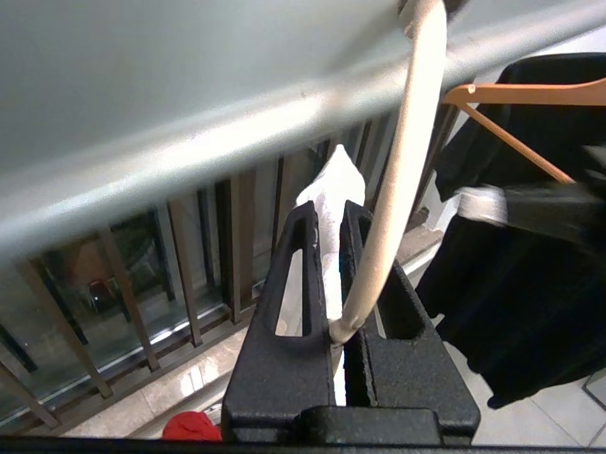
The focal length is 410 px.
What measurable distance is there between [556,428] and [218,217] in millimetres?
1349

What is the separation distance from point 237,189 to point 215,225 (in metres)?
0.150

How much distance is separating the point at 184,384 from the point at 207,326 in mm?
163

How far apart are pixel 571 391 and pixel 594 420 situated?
0.357ft

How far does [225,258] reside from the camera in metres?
1.017

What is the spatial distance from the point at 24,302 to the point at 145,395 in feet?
1.536

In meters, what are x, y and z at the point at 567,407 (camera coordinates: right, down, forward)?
(0.942, 0.642, 1.466)

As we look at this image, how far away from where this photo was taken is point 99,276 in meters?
0.781

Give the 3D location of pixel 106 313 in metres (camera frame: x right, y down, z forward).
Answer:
(-0.421, 0.184, 0.864)

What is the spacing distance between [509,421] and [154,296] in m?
1.233

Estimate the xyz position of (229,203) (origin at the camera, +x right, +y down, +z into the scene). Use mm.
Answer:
(-152, -48, 850)

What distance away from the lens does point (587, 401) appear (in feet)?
4.926

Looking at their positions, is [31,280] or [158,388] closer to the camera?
[31,280]

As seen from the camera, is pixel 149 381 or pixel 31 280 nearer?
pixel 31 280

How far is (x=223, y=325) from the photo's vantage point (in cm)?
117.0

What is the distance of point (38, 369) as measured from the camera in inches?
33.03

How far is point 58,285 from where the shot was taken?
0.729m

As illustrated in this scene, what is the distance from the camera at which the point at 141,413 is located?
102.0 cm

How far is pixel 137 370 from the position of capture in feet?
3.418

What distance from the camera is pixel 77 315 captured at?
31.88 inches
